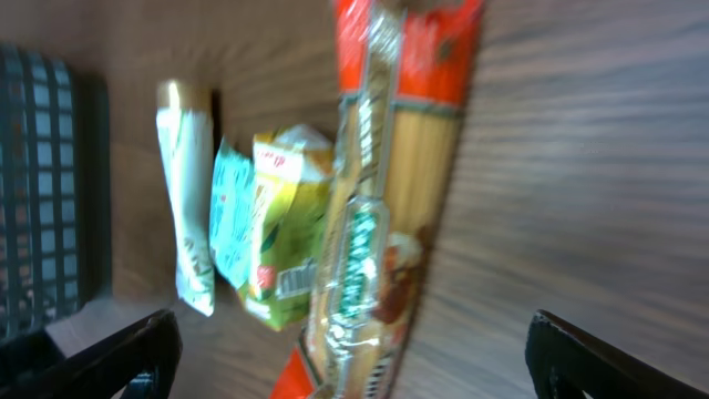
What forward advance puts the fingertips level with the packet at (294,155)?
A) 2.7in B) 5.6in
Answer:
B) 5.6in
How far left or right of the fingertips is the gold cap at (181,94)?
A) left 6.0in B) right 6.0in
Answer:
A) left 6.0in
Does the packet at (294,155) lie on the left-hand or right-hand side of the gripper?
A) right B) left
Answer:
B) left
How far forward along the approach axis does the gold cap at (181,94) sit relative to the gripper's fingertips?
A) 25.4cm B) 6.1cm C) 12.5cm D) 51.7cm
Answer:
A) 25.4cm
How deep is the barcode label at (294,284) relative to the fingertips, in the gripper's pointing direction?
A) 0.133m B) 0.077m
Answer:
A) 0.133m
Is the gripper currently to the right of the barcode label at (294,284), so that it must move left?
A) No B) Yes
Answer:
B) Yes
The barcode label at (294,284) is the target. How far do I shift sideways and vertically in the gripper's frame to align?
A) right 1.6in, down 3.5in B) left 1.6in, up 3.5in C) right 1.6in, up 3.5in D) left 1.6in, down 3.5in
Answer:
D) left 1.6in, down 3.5in
